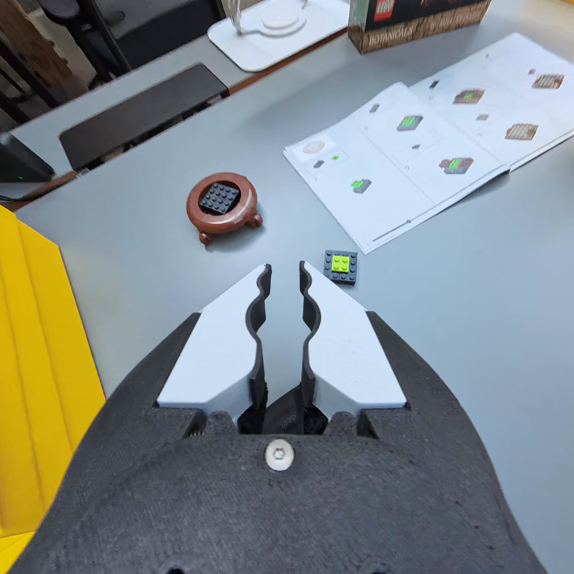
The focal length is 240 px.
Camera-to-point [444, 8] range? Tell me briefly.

Maybe 340 millimetres.

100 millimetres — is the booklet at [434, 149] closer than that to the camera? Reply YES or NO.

NO

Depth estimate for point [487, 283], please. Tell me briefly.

226 millimetres, roughly.

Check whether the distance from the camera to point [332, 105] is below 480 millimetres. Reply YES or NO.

YES

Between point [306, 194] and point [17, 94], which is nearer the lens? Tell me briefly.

Point [306, 194] is in front.

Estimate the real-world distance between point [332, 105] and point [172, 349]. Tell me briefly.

About 386 millimetres apart.

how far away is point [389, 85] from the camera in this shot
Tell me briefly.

The camera is 336 millimetres from point [389, 85].

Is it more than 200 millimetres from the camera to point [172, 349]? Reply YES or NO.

NO

